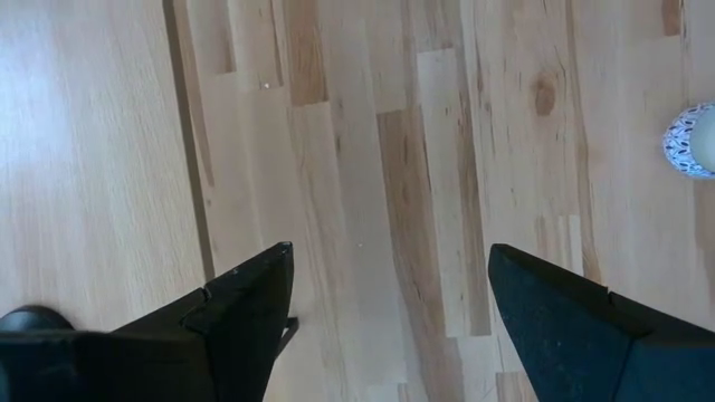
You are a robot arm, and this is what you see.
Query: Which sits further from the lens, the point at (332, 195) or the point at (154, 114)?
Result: point at (332, 195)
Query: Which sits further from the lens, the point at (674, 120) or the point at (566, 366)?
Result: point at (674, 120)
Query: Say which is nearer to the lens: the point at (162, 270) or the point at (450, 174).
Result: point at (162, 270)
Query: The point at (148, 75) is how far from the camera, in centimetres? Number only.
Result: 22.6
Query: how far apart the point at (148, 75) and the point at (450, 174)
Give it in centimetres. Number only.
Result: 25.7
